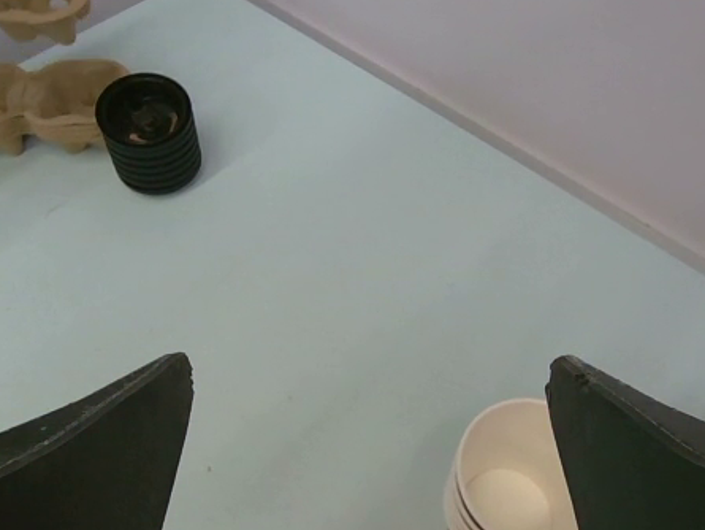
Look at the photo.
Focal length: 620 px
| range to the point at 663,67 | 53.5 centimetres |
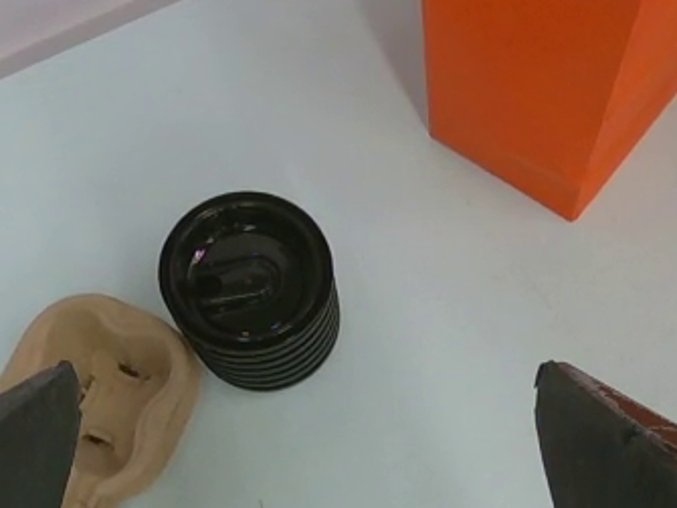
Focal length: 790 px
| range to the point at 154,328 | 43.1 centimetres |
